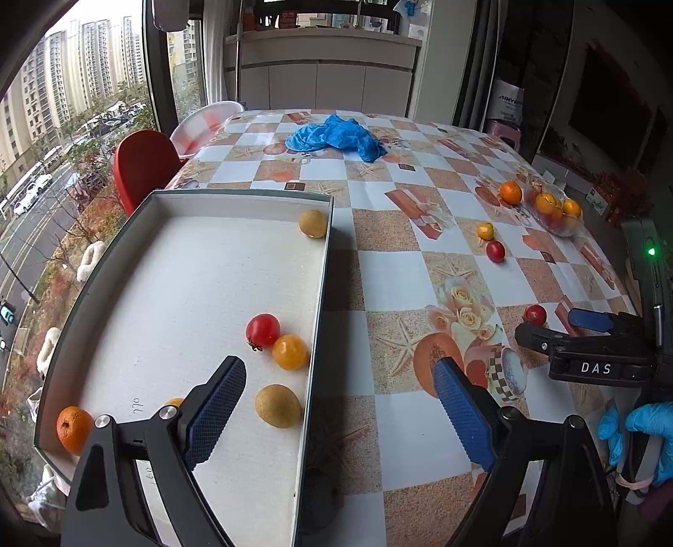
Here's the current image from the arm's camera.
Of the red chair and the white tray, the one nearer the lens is the white tray.
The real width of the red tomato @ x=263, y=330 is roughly 2.4 centimeters.
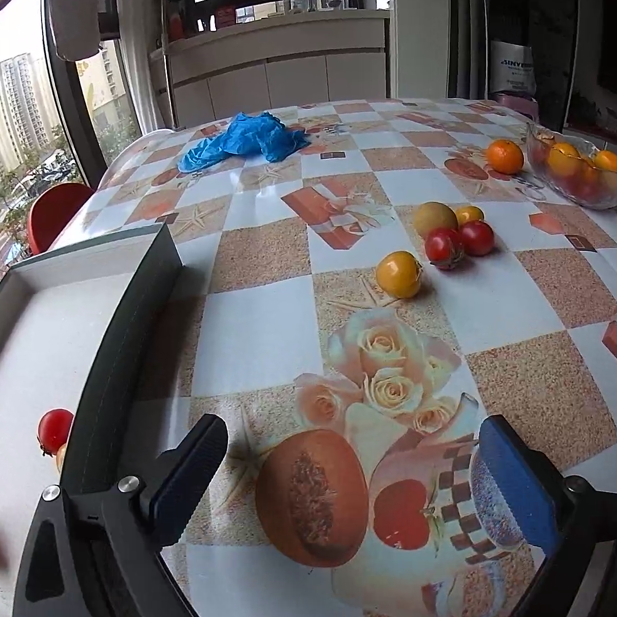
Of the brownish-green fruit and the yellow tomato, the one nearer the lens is the yellow tomato.
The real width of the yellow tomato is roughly 2.4 centimeters.
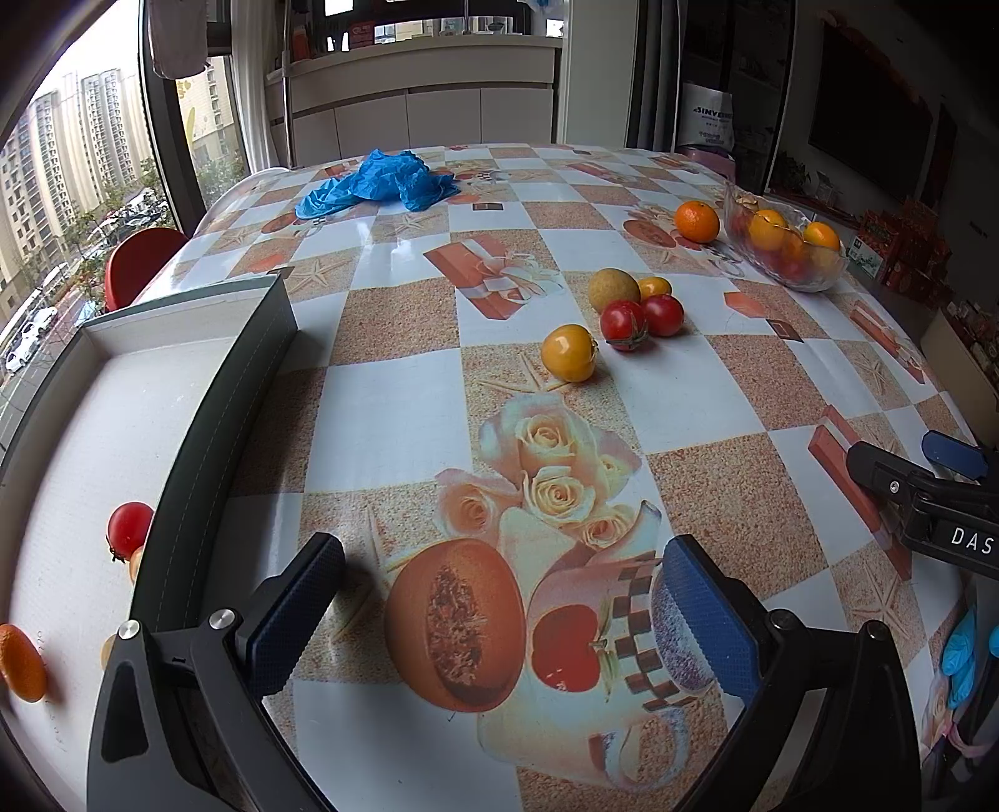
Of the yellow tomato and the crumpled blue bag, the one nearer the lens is the yellow tomato.
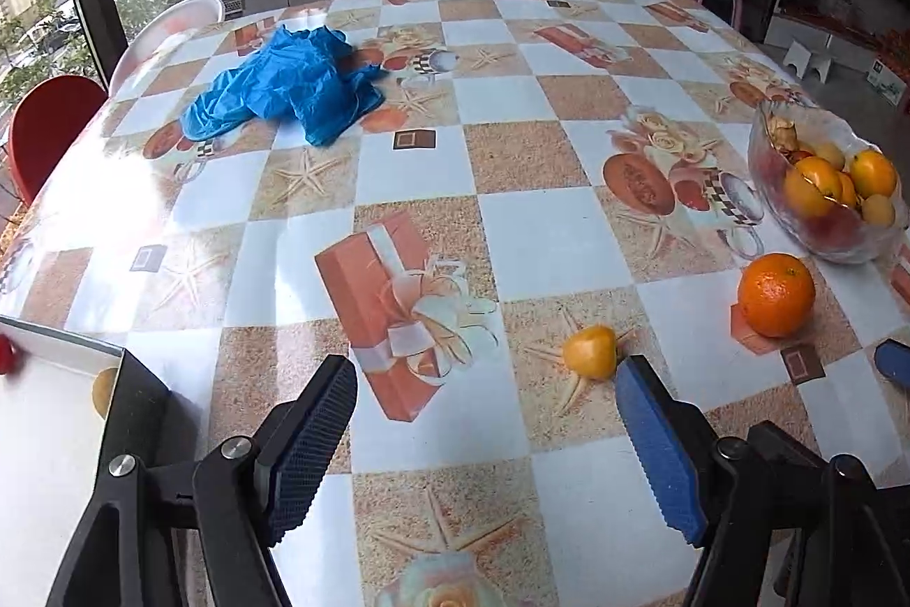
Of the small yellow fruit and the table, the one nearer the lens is the small yellow fruit.
